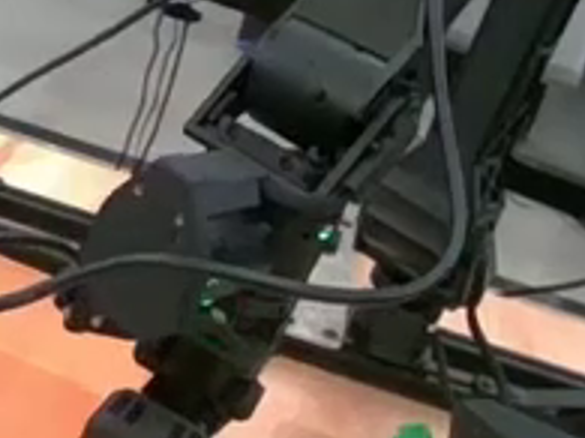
the point at (457, 337) distance from viewpoint: 76.5 centimeters
the point at (286, 385) z-depth: 68.5 centimeters
the point at (1, 205) distance to camera: 73.8 centimeters
the point at (112, 70) depth (from camera): 305.2 centimeters
sensor-to-point at (547, 124) distance: 105.7 centimeters
depth of the point at (172, 298): 39.4 centimeters
